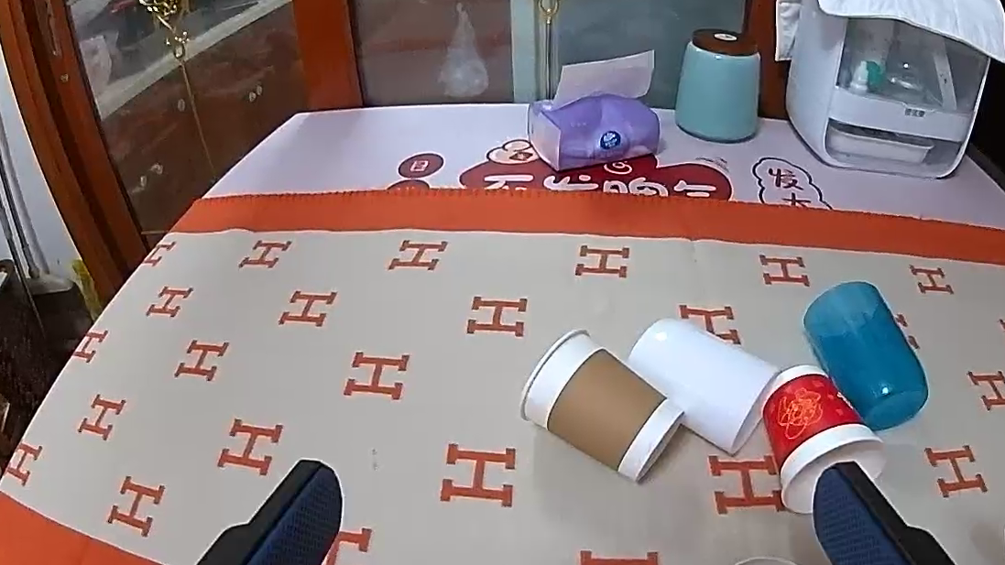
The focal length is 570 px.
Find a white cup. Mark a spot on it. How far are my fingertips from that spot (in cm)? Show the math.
Where the fingertips would meet: pixel (569, 454), depth ≈ 13.1 cm
White cup: pixel (702, 382), depth ≈ 34.3 cm
Ahead = object depth - fingertip depth = 34.3 - 13.1 = 21.2 cm
Right of the fingertips ≈ 8.2 cm
Down from the fingertips ≈ 1.2 cm
Straight-line distance = sqrt(ahead^2 + right^2 + down^2) = sqrt(21.2^2 + 8.2^2 + 1.2^2) = 22.8 cm
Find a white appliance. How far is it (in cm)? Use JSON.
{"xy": [886, 52], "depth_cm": 57.2}
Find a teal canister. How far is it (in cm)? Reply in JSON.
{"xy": [717, 84], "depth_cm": 65.5}
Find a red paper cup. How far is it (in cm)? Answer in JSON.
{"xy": [819, 434], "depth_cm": 29.6}
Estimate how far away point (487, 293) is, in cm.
47.5
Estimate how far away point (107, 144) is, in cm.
89.6
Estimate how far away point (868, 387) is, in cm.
34.5
